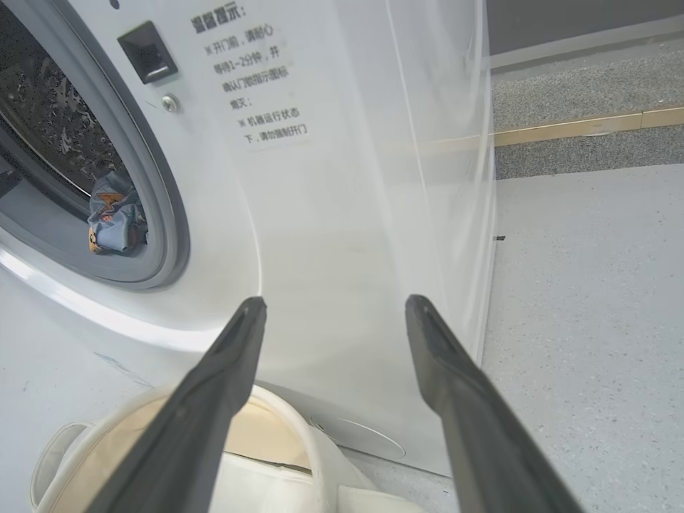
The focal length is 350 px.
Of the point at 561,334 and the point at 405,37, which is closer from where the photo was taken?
the point at 405,37

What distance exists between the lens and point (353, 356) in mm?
243

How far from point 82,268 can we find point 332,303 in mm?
317

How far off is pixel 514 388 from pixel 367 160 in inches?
17.60

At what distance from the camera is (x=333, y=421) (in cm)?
35.6

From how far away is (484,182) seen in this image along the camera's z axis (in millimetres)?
444

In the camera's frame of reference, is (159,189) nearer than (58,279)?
Yes

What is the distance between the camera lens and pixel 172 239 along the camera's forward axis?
0.834ft

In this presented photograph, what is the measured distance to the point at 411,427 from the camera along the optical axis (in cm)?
29.9

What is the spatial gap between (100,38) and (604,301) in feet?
2.08

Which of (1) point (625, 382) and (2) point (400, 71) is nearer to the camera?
(2) point (400, 71)

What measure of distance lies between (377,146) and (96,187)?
39.4 cm

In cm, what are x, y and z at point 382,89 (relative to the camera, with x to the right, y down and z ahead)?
(1.5, -6.5, 13.5)

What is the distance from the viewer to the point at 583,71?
77.5 centimetres

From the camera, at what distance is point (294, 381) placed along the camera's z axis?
0.32 meters

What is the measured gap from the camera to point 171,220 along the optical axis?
239 mm

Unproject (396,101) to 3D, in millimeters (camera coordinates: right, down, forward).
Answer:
(23, -66, 149)

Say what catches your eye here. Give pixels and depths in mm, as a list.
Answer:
- wooden strip [665,114]: 613 mm
